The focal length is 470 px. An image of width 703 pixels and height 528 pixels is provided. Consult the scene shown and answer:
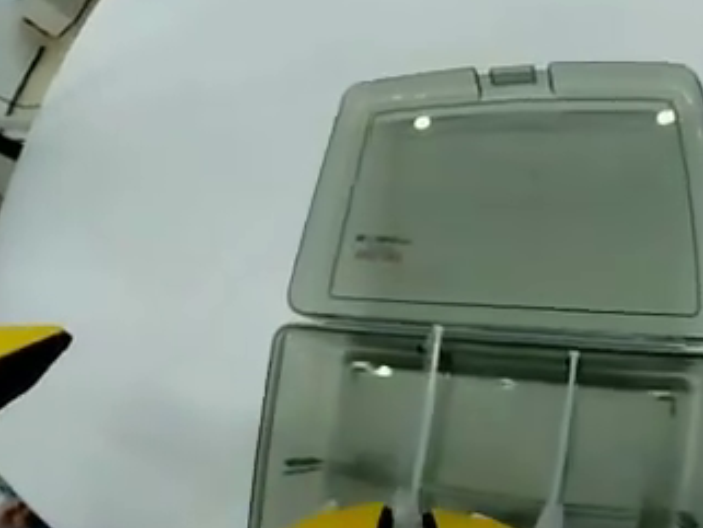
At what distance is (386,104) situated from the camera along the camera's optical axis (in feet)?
0.681

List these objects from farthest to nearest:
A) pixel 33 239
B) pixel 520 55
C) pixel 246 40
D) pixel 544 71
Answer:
pixel 33 239, pixel 246 40, pixel 520 55, pixel 544 71

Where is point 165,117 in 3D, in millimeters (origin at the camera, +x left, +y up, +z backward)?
(158, 124, -355)

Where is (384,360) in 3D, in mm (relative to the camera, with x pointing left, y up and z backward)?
(-14, -41, -195)

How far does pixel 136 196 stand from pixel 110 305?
0.087 metres

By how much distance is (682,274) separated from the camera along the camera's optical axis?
126mm

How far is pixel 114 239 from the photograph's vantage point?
13.20 inches

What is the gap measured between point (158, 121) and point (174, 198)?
9.8 cm

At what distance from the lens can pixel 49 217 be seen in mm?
427

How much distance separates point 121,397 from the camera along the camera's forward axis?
0.918 feet

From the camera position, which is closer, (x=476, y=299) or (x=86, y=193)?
(x=476, y=299)

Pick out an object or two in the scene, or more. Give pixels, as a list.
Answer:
- clear divider (425, 393)

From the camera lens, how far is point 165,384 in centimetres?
26.1

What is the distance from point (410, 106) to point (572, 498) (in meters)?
0.180

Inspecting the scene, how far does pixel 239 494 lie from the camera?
0.700ft

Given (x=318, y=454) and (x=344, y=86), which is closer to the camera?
(x=318, y=454)

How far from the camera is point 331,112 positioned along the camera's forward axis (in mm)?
261

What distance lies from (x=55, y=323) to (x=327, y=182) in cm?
31.1
